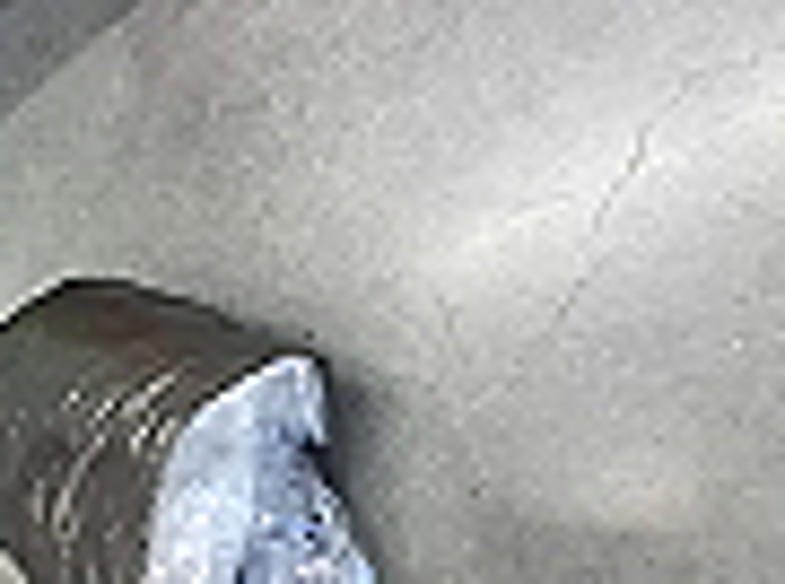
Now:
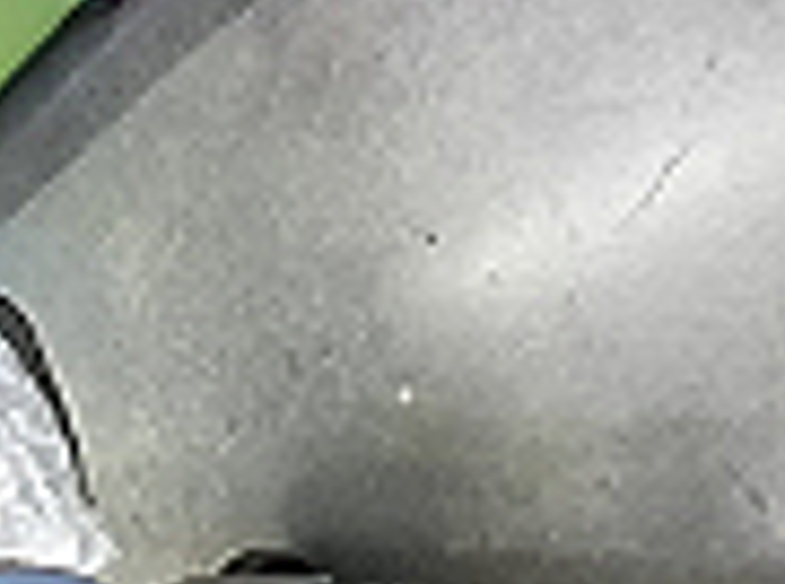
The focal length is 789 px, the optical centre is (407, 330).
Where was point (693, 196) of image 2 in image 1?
[609, 324]
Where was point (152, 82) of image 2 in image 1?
[21, 98]
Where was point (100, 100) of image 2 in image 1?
out of view
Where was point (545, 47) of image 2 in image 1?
[445, 112]
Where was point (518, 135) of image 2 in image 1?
[412, 218]
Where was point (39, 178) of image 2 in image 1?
out of view
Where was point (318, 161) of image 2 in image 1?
[192, 218]
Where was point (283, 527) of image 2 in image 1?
out of view
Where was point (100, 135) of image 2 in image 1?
out of view
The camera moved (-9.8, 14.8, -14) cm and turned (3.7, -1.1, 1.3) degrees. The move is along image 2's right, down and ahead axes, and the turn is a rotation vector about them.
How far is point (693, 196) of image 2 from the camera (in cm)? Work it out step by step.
In image 1: (609, 324)
Lens distortion: small
Corrected for the turn = (609, 324) rotated by (-3.7, 1.1, -1.3) degrees = (626, 370)
Disparity in y = 370 − 196 = 174 px
Pixels from centre = 370 − 330 = 40 px
Depth = (focal length × move down − pixels from centre × move ahead) / disparity = (789 × 14.8 − 40 × (-14)) / 174 = (11677.2 − (-560)) / 174 = 12237.2 / 174 = 70.3 cm
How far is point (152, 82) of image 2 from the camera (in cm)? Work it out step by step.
In image 1: (21, 98)
Lens distortion: small
Corrected for the turn = (21, 98) rotated by (-3.7, 1.1, -1.3) degrees = (41, 163)
Disparity in x = 41 − 152 = -111 px
Pixels from centre = 41 − 407 = -366 px
Depth = (focal length × move right − pixels from centre × move ahead) / disparity = (789 × (-9.8) − (-366) × (-14)) / (-111) = (-7732.2 − 5124) / (-111) = -12856.2 / (-111) = 115.8 cm
